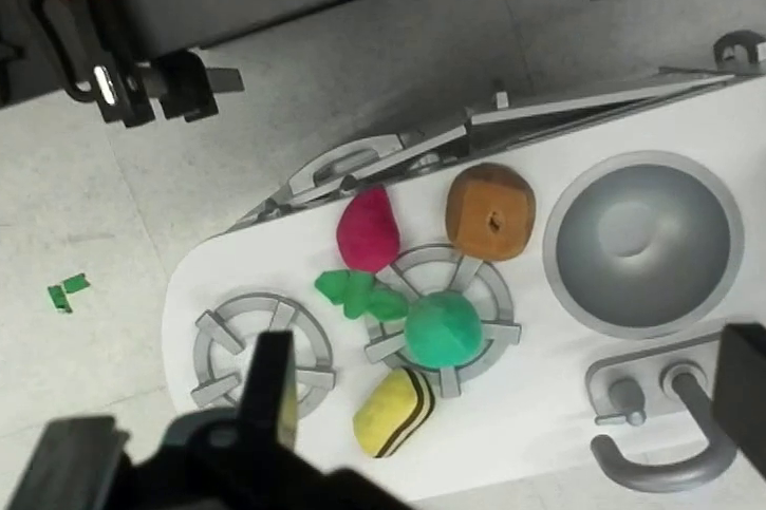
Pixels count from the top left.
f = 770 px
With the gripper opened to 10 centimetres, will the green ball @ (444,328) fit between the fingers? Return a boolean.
true
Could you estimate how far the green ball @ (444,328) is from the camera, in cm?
64 centimetres
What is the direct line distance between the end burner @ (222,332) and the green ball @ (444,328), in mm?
218 millimetres
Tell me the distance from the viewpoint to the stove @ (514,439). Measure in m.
0.71 metres
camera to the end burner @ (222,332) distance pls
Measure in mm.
724 millimetres
